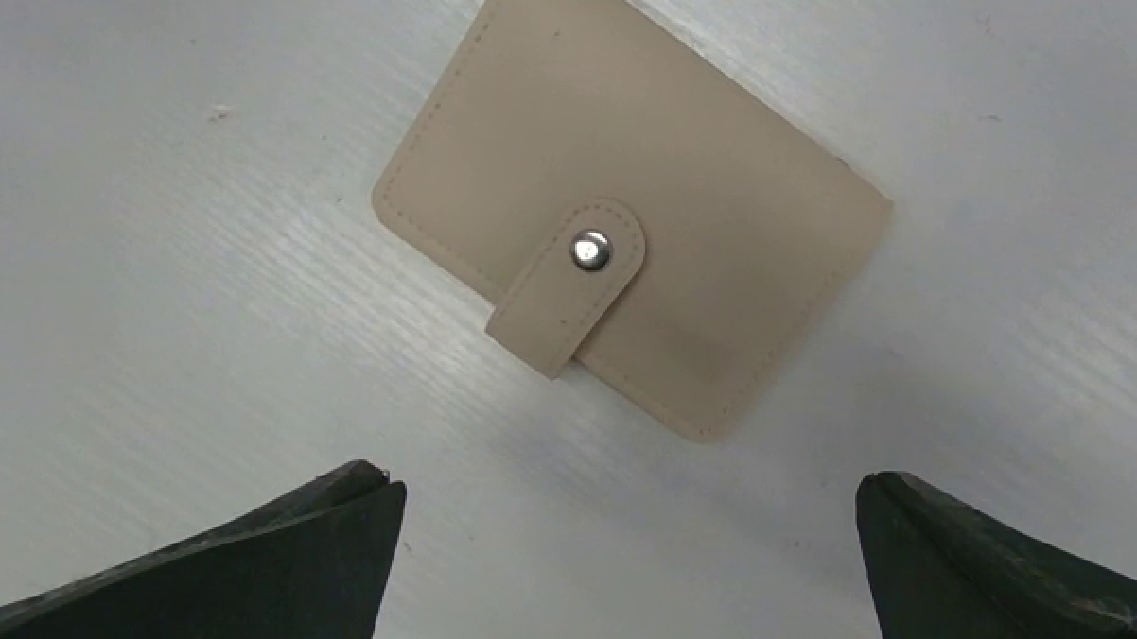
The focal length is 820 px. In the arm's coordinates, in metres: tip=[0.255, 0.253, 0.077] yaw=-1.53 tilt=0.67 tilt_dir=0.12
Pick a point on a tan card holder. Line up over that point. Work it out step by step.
Tan card holder: at (629, 290)
Where the gripper would land: (645, 393)
Offset right in the image ≈ -0.004 m
Offset up in the image ≈ 0.027 m
Image right, in the arm's axes = (cos(yaw), sin(yaw)) = (cos(-1.53), sin(-1.53)) = (0.041, -0.999)
Image up, in the arm's axes = (-sin(yaw), cos(yaw)) = (0.999, 0.041)
Move = offset right × image right + offset up × image up = -0.004 × (0.041, -0.999) + 0.027 × (0.999, 0.041) = (0.027, 0.005) m
Target = tip + move = (0.255, 0.253) + (0.027, 0.005) = (0.282, 0.258) m
Length of the move = √(0.027² + 0.005²) = 0.027 m
Lined up before moving (within 0.02 m)? 0.027 ≥ 0.02, so no
